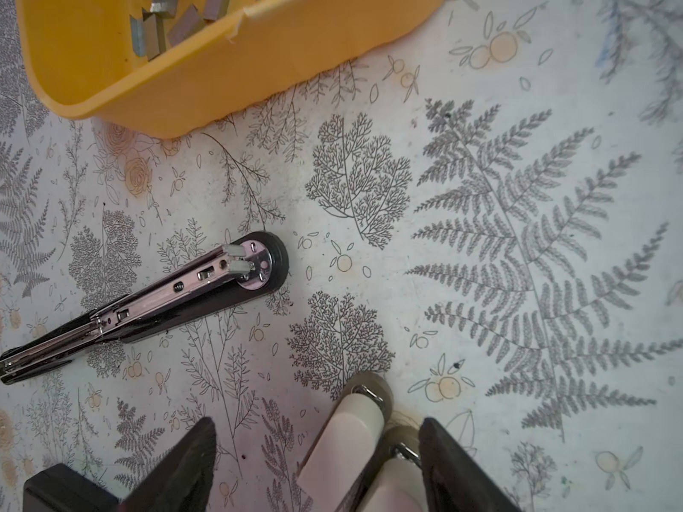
The alignment correction needed for the yellow tray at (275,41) in the end effector's frame is 0.017 meters left and 0.114 meters up.
For the fingertips to be even with the yellow tray, the arm must advance 0.090 meters.
